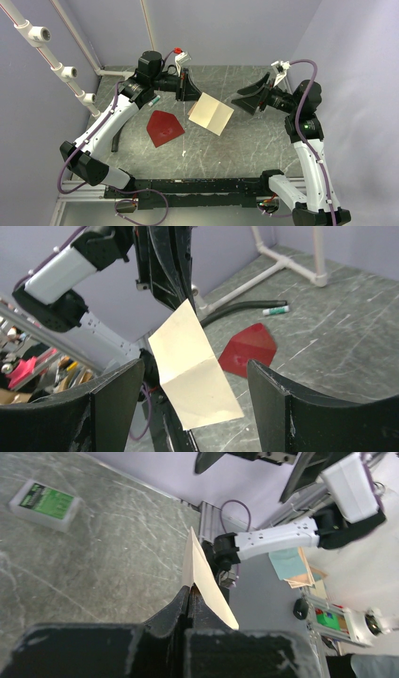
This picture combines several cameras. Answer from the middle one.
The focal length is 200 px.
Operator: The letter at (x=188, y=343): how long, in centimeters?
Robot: 13.7 cm
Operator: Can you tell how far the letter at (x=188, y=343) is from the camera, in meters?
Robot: 0.236 m
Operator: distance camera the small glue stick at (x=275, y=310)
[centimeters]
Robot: 67.1 cm
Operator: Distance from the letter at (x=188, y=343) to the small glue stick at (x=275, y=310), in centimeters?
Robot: 51.3 cm
